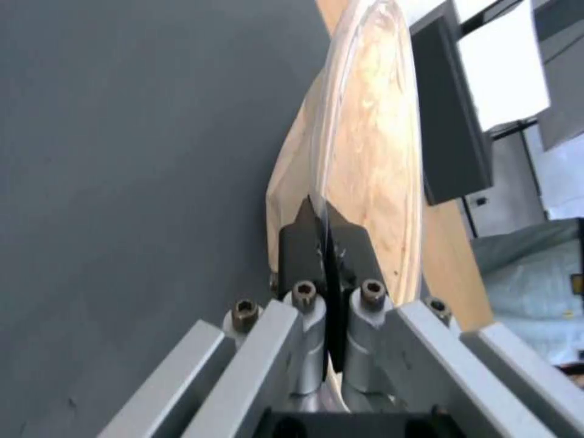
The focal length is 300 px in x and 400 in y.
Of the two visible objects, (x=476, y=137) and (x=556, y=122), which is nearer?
(x=476, y=137)

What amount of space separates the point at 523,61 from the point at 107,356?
21.36 inches

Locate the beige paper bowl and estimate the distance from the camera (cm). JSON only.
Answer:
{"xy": [371, 151], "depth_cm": 20.4}

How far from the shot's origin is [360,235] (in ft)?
0.41

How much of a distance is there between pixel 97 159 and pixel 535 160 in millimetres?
2829

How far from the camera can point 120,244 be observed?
14.9 cm

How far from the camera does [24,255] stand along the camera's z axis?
12.2 cm

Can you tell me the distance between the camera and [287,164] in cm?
17.9

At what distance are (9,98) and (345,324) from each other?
0.521ft

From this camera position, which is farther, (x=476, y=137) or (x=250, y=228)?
(x=476, y=137)

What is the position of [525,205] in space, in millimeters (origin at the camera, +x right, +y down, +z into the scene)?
(1894, -88, 2363)

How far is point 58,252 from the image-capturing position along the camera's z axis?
130 mm

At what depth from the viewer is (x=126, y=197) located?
0.506ft

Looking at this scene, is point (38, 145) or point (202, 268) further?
point (202, 268)

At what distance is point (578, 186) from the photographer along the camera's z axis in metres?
2.07

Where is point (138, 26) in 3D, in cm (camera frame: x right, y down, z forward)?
(-9.1, -8.7, 17.5)

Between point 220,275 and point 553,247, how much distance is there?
1.32 meters

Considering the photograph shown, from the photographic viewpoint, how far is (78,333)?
13.1cm
